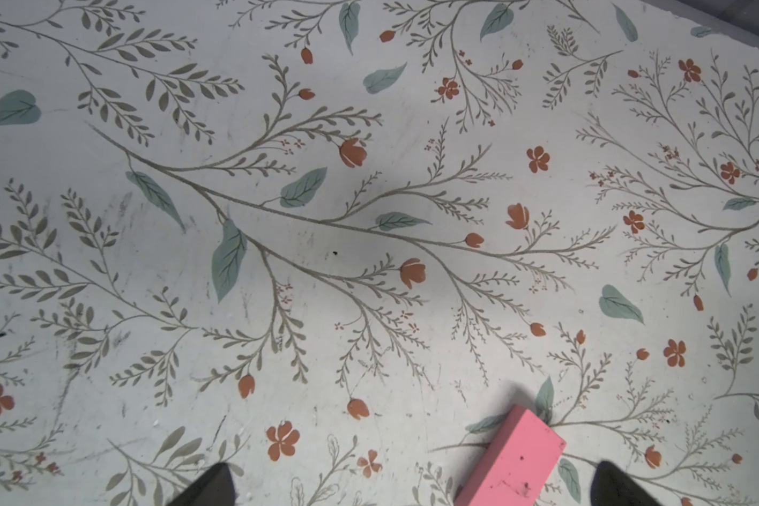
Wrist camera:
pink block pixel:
[509, 481]
